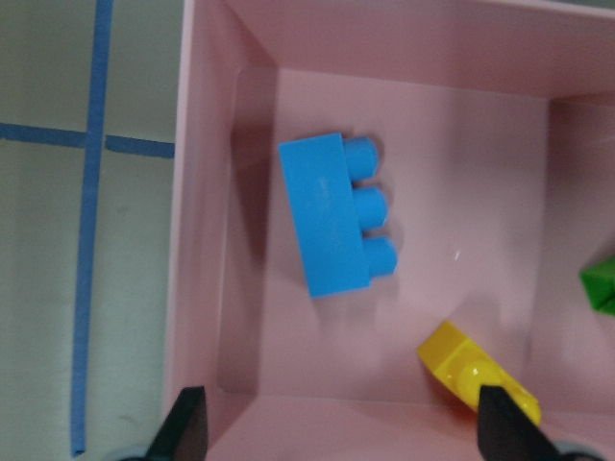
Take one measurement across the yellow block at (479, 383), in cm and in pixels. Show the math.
Real span ~ 2.8 cm
Edge pixels: (464, 401), (497, 365)
Apparent span = sqrt((497 - 464)**2 + (401 - 365)**2) = 49 px
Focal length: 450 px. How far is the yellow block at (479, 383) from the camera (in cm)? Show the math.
Distance from the camera = focal length * real span / apparent span = 450 * 2.8 / 49 = 25.7 cm
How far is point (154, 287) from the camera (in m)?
0.32
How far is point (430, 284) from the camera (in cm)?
31.1
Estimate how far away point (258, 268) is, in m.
0.30
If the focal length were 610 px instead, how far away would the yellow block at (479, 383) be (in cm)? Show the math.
Distance from the camera = focal length * real span / apparent span = 610 * 2.8 / 49 = 34.9 cm
